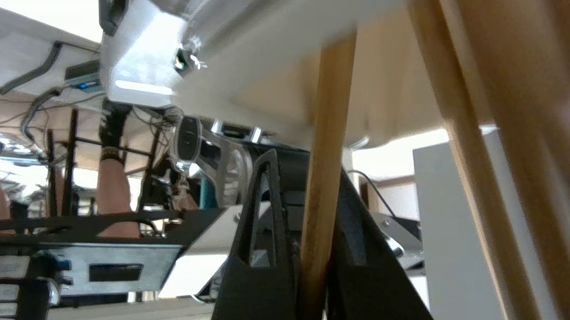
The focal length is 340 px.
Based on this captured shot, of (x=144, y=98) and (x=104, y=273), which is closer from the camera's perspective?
(x=104, y=273)

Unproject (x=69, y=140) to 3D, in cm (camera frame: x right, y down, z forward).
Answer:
(-90.1, -8.3, 135.8)

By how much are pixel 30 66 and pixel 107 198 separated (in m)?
0.479

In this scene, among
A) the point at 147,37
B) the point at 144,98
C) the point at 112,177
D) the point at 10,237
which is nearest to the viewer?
the point at 10,237

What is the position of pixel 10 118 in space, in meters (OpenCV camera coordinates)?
(-1.173, -0.179, 1.373)

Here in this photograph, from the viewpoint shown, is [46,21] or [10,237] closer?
[10,237]

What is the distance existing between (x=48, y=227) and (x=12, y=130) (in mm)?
1613

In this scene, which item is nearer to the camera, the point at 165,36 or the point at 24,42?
the point at 165,36

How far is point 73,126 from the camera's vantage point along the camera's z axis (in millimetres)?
1340

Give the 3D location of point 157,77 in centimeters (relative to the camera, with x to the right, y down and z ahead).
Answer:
(-25.8, -16.6, 67.1)

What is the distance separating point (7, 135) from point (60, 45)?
958mm

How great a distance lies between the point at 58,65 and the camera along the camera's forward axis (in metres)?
1.022

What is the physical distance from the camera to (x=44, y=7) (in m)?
0.788

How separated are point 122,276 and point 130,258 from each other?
54 mm

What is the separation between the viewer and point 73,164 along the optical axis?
1.369 m

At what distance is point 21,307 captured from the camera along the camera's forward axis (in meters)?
0.272

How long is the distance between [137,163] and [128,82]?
0.991 metres

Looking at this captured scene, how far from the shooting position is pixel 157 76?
2.200 feet

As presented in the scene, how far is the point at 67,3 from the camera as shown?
0.782 meters

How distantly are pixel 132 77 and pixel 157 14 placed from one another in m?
0.207

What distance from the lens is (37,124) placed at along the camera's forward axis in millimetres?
1432

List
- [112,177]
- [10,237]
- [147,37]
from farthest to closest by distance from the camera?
[112,177]
[147,37]
[10,237]

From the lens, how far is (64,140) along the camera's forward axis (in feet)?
4.956
